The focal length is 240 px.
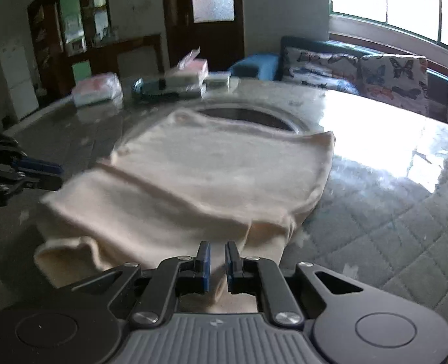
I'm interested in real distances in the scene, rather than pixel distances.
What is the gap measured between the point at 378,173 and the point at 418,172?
8.7cm

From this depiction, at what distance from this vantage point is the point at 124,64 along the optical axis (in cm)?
231.1

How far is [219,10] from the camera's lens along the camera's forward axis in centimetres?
215.5

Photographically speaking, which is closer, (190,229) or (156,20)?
(190,229)

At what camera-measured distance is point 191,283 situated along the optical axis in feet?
0.300

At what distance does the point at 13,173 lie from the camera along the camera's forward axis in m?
0.168

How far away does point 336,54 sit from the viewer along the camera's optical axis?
158.9cm

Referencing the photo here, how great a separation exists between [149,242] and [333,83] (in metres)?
1.739

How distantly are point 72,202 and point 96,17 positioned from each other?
3.589 metres

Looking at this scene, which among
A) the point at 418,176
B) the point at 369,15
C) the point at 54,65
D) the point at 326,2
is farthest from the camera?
the point at 54,65

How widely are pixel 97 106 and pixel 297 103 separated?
0.471 metres

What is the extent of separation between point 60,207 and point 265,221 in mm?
195

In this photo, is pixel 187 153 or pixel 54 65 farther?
pixel 54 65

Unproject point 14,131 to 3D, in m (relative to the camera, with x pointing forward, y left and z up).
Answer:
(0.488, 0.593, 0.151)

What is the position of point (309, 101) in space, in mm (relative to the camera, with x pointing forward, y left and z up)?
(488, -188, 178)

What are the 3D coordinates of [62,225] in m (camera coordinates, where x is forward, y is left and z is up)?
(0.188, 0.152, -0.039)

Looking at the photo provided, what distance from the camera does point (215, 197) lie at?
24.9cm

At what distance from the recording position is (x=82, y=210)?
0.206 m

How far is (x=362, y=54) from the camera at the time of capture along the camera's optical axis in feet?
5.079

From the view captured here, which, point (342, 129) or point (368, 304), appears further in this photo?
point (342, 129)

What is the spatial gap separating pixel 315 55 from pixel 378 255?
6.258 feet

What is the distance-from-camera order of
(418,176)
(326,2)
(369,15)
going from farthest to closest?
(369,15), (326,2), (418,176)

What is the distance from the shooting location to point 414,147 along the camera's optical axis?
336mm
